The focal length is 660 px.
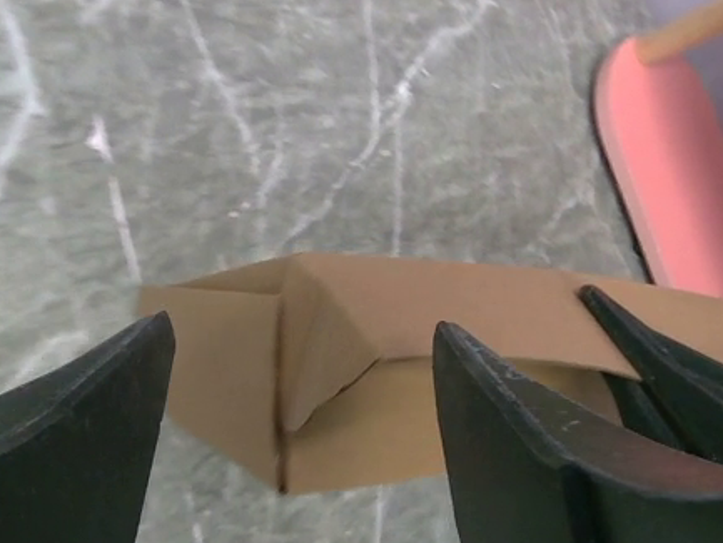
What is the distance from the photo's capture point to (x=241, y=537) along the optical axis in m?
0.381

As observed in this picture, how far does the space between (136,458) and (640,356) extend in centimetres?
18.3

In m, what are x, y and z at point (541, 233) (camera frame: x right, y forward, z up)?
(0.152, 0.561, 0.033)

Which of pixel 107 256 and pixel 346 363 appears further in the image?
pixel 107 256

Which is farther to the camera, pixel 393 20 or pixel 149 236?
pixel 393 20

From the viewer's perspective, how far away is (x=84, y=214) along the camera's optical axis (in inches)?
14.05

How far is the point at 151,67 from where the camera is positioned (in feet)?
1.281

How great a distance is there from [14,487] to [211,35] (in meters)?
0.389

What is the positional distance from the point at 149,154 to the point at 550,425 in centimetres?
34.3

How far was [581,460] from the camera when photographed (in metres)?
0.075

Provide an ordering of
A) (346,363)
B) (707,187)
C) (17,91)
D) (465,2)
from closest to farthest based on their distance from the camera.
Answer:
1. (346,363)
2. (17,91)
3. (465,2)
4. (707,187)

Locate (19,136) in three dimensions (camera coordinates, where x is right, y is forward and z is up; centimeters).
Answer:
(-18.7, 34.3, 7.4)

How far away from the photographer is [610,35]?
2.165ft

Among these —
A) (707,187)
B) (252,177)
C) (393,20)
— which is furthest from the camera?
(707,187)

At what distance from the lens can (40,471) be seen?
82 millimetres

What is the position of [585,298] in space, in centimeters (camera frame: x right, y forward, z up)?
(8.8, 26.2, -1.0)

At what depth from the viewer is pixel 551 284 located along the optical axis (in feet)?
0.867

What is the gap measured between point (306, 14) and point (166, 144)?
0.150 metres

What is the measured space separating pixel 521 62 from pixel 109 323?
0.418m

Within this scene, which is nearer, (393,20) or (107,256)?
(107,256)

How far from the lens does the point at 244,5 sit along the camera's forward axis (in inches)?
17.03

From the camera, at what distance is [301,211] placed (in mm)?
434

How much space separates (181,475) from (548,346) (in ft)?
0.768
